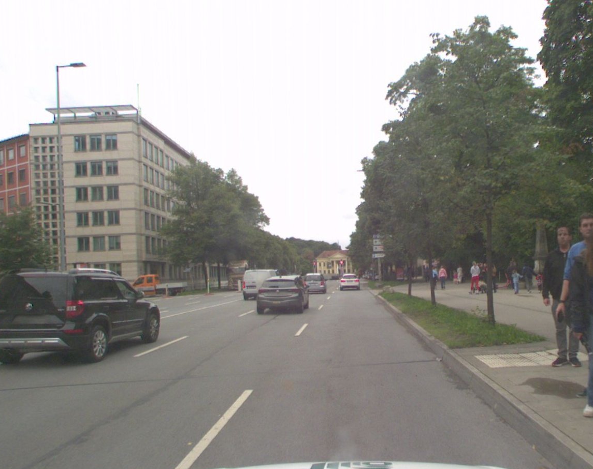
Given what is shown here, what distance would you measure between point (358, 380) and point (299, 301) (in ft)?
38.5

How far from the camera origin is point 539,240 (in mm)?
28786

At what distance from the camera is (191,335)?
495 inches

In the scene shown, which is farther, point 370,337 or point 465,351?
point 370,337

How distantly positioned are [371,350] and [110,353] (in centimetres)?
512

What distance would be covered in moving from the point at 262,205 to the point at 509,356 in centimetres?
7319

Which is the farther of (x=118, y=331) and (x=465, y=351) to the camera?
(x=118, y=331)

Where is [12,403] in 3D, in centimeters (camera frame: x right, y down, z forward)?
(-342, 206, 636)

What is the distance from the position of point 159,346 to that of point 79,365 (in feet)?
7.88

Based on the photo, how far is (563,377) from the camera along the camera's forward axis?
5623 mm

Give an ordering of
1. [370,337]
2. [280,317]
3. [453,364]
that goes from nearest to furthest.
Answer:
[453,364], [370,337], [280,317]

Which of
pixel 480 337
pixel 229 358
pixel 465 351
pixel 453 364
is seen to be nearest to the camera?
pixel 453 364

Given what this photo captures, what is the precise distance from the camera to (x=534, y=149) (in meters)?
9.74

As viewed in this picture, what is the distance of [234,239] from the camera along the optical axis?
67279mm

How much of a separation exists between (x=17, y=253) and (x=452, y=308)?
73.4 ft

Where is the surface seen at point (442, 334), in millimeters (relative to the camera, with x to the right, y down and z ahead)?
(3054, 2038, 10013)

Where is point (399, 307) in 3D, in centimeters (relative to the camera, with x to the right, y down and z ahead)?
(381, 263, 1777)

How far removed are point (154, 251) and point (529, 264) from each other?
52.3m

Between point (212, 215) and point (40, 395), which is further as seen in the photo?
point (212, 215)

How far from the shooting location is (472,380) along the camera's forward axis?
6345 mm

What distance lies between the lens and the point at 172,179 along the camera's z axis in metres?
64.1

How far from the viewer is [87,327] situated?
29.7 ft

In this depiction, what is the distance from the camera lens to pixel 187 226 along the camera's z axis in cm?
6423
